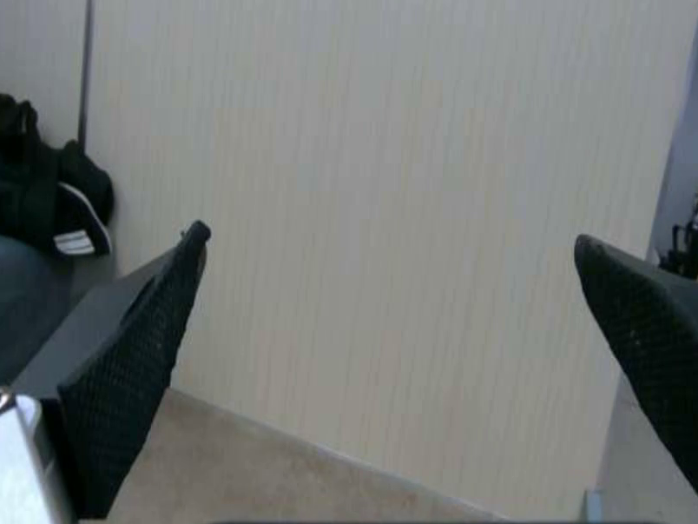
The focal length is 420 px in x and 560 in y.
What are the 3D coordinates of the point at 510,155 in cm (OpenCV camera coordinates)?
(33.4, -16.4, 86.6)

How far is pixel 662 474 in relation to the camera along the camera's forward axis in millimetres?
1278

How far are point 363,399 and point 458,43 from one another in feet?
2.033

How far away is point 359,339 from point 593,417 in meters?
0.514

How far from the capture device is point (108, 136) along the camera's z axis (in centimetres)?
106.4

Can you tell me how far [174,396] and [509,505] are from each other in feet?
2.698

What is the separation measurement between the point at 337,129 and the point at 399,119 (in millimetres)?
138

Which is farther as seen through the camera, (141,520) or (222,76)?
(222,76)

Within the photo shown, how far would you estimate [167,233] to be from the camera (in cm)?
105.7

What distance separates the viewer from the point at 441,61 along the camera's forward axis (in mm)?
874

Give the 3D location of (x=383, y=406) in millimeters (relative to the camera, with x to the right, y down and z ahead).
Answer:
(80, 249, 985)

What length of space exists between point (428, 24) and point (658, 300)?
2.865 ft

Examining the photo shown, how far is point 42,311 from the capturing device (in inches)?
34.88

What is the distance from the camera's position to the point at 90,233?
984mm

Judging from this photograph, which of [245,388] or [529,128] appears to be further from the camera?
[245,388]

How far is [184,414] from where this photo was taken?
3.408ft

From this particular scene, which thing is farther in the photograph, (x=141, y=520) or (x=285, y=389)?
(x=285, y=389)

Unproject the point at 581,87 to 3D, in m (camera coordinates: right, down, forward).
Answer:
(0.461, -0.259, 0.823)

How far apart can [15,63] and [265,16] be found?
2.246 feet

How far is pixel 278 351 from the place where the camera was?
1.028 metres

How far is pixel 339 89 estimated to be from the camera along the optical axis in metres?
0.926
